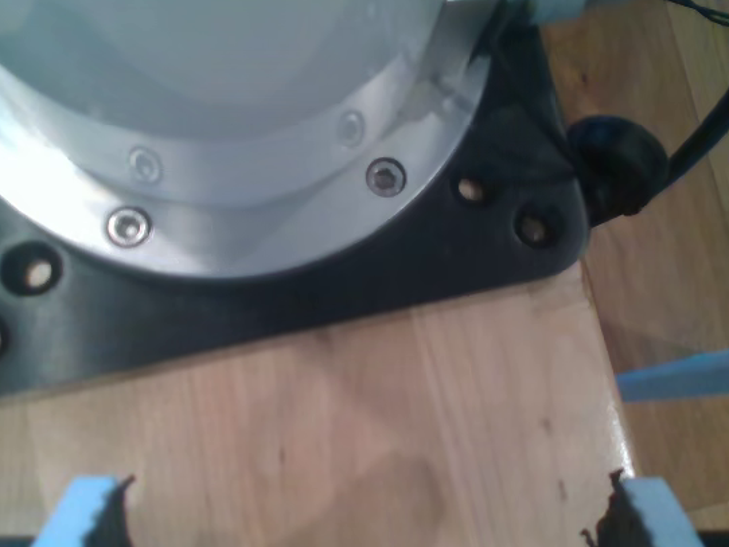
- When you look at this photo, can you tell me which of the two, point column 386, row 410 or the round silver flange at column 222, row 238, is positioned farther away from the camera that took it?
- point column 386, row 410
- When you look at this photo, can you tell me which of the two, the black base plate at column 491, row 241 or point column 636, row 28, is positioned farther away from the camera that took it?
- point column 636, row 28
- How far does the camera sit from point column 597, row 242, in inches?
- 39.3 in
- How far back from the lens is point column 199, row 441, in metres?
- 0.180 m
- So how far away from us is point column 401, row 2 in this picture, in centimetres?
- 8.7 cm
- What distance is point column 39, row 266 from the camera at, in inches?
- 6.9 in
